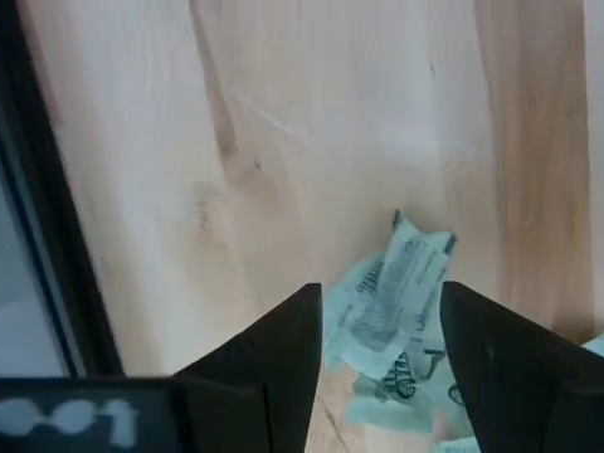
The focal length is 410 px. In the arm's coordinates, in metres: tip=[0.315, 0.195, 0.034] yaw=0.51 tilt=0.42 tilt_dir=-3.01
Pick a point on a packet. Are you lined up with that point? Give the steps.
Packet: pixel (389, 296)
Going straight down, the gripper lands at: (409, 274)
Gap right in the picture ≈ -0.005 m
Gap up in the picture ≈ -0.006 m
Picture right, in the arm's axes = (cos(yaw), sin(yaw)) = (cos(0.51), sin(0.51)) = (0.873, 0.488)
Picture up, in the arm's axes = (-sin(yaw), cos(yaw)) = (-0.488, 0.873)
Move = gap right × picture right + gap up × picture up = -0.005 × (0.873, 0.488) + (-0.006) × (-0.488, 0.873) = (-0.001, -0.008) m
Target = tip + move = (0.315, 0.195) + (-0.001, -0.008) = (0.314, 0.187) m
Length of the move = √((-0.001)² + (-0.008)²) = 0.008 m
Lined up (within 0.02 m)? 0.008 < 0.02, so yes
